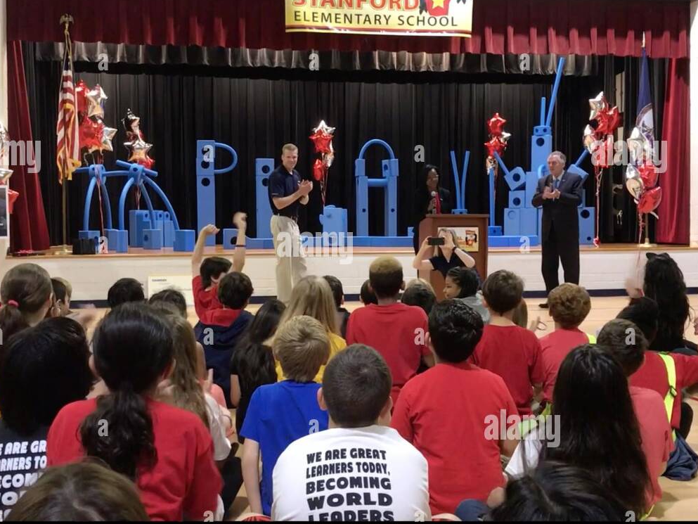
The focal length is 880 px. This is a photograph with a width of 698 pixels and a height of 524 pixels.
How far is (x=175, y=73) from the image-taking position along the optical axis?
1118 centimetres

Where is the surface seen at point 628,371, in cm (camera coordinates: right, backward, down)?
(85, -269, 33)

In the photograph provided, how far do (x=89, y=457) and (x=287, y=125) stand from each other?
10.7 m

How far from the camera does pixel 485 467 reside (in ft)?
7.98

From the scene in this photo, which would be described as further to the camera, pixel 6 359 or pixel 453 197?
pixel 453 197

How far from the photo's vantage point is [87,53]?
9.50 metres

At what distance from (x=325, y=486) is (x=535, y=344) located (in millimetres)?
1606

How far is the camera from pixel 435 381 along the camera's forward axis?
2.51 meters

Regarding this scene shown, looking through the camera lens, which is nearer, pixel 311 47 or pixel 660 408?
pixel 660 408

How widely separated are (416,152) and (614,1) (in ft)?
11.8

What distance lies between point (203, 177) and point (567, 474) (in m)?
9.54

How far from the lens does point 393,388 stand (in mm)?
3473

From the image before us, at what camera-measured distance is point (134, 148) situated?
987 cm

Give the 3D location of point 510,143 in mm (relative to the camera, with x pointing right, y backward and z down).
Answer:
(2291, -12633, -1684)

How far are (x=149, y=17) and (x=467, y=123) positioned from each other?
5.49m

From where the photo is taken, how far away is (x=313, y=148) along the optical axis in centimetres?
1213

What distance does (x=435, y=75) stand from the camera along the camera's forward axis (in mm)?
12295

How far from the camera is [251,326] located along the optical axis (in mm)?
3499

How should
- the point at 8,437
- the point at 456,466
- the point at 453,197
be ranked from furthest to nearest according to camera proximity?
the point at 453,197
the point at 456,466
the point at 8,437

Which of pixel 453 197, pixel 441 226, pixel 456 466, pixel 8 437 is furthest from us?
pixel 453 197

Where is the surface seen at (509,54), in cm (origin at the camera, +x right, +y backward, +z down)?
(183, -1018, -237)

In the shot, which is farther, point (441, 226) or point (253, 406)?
point (441, 226)

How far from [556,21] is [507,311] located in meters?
6.72
